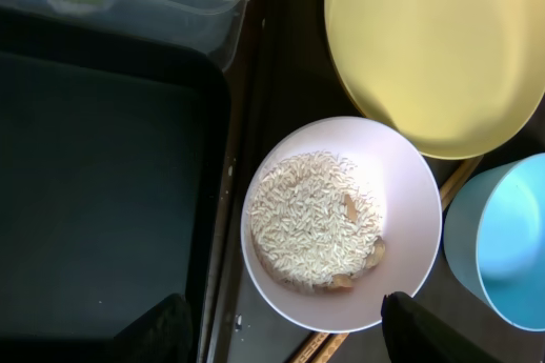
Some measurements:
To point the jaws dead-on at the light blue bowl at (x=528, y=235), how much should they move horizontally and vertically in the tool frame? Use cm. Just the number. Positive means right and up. [20.1, -8.4]
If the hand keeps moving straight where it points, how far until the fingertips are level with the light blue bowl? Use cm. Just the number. 16.4
